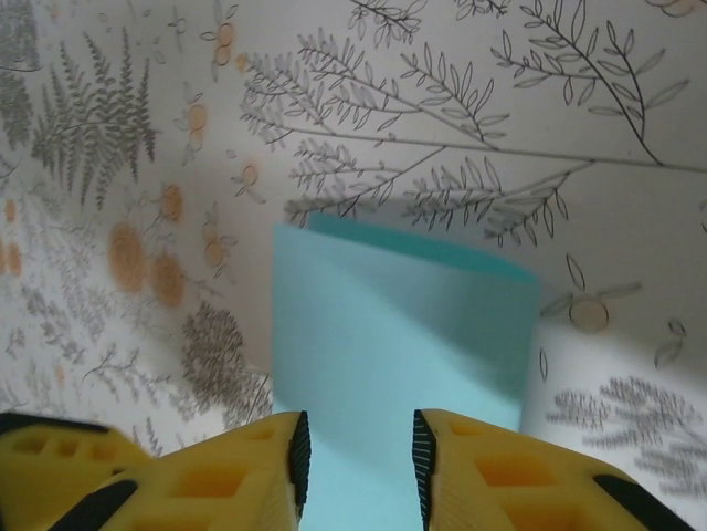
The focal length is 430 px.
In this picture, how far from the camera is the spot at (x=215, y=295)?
Roughly 19.8 cm.
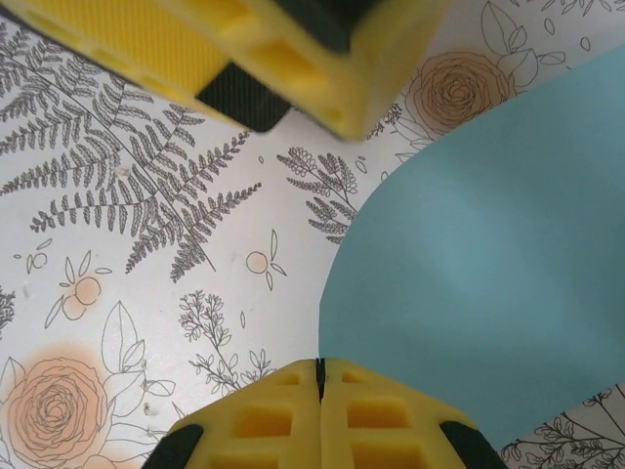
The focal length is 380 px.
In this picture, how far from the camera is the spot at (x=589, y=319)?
Roughly 12.9 cm.
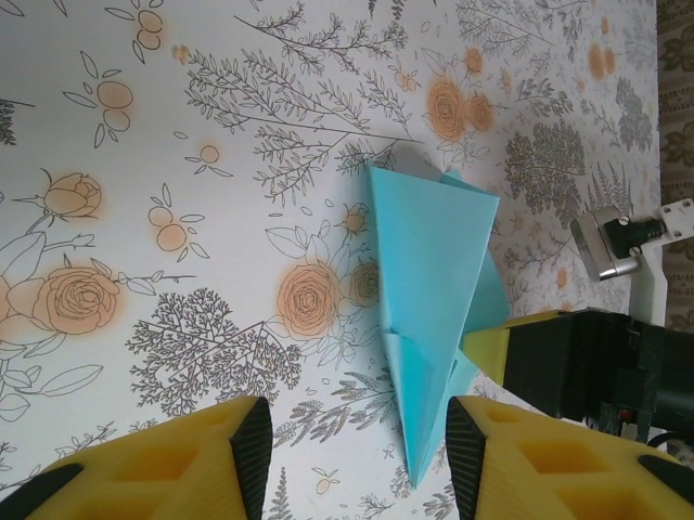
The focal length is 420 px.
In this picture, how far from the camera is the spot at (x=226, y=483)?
Roughly 6.5 cm.
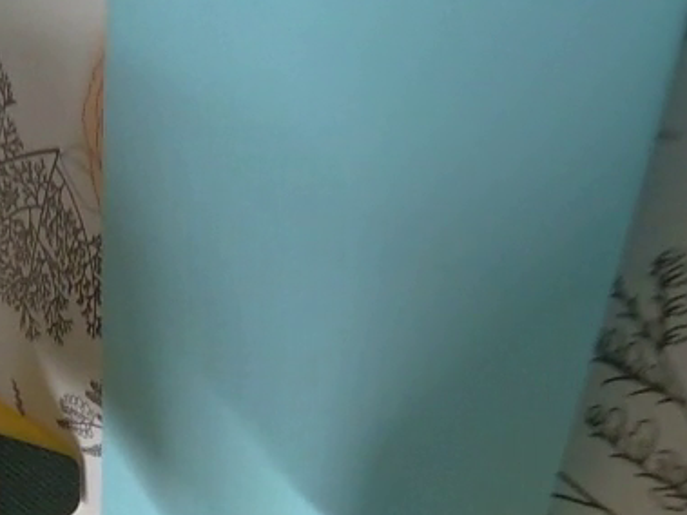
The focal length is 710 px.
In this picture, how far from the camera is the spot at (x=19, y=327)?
Roughly 16.7 cm.
